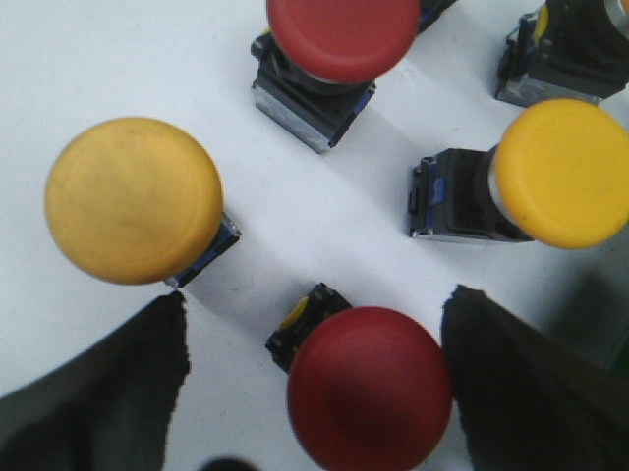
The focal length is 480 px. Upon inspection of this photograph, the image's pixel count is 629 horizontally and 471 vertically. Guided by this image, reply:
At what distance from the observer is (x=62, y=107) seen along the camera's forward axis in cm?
17.9

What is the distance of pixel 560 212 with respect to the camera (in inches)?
4.71

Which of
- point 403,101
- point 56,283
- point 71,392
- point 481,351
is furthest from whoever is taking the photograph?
point 403,101

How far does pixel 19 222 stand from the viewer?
173 millimetres

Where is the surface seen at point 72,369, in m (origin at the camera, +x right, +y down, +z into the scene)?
(-0.040, 0.026, 0.080)

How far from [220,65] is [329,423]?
0.139 metres

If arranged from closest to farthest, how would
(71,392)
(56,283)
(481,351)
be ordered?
(71,392) < (481,351) < (56,283)

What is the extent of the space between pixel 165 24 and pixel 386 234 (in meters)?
0.119

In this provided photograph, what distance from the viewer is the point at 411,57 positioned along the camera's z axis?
0.657 feet

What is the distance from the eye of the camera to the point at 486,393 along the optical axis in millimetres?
98

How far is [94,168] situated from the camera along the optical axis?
10.6 centimetres

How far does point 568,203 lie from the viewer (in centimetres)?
12.0

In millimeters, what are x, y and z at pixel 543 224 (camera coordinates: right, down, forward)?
(56, 3, 119)

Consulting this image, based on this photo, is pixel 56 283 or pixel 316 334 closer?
pixel 316 334

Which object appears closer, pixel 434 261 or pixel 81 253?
pixel 81 253

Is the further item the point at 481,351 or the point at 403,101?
the point at 403,101

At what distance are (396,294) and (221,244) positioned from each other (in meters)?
0.072

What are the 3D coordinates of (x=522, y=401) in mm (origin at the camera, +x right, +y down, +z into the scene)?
(37, 33, 86)

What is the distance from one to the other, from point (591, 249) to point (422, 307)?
0.076 metres

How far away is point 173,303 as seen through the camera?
0.110m

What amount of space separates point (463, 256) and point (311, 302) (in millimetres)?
78

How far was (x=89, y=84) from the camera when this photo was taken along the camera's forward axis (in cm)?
18.2
